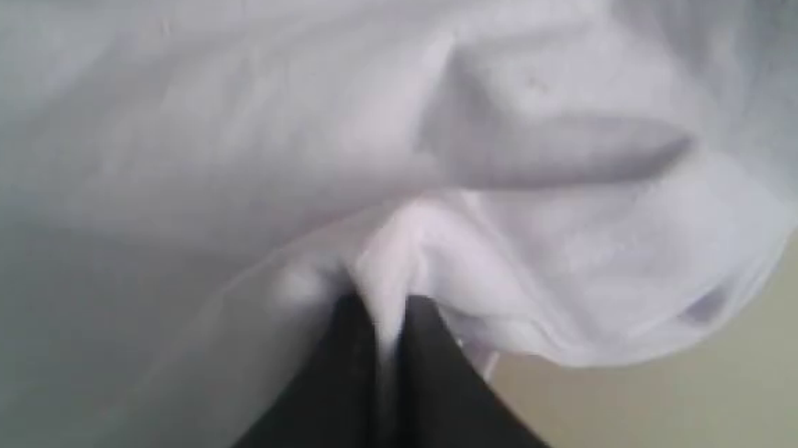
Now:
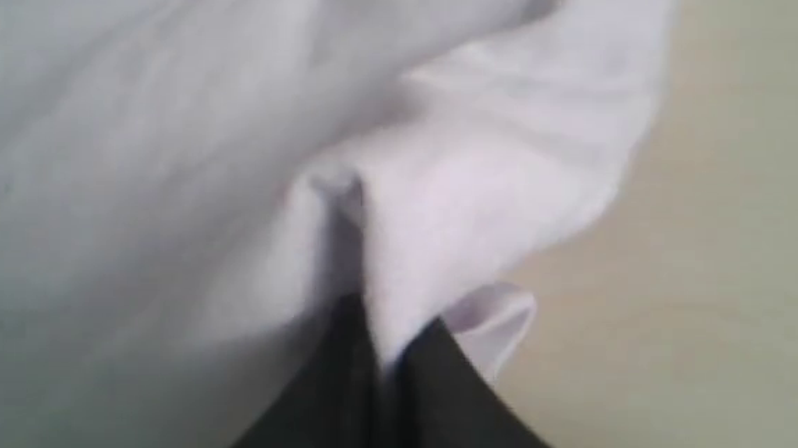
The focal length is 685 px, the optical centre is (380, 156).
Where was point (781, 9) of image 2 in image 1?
out of view
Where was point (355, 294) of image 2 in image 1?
moved
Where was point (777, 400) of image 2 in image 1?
out of view
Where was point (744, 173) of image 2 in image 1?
out of view
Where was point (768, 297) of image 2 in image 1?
out of view
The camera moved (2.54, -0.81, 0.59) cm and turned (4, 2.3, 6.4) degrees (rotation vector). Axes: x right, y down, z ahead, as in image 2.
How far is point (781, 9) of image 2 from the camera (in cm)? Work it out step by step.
Match in image 1: out of view, so can't triangulate
Depth ≈ 13.6 cm
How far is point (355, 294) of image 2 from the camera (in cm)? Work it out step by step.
Match in image 1: it moved, so can't triangulate
Depth ≈ 12.2 cm
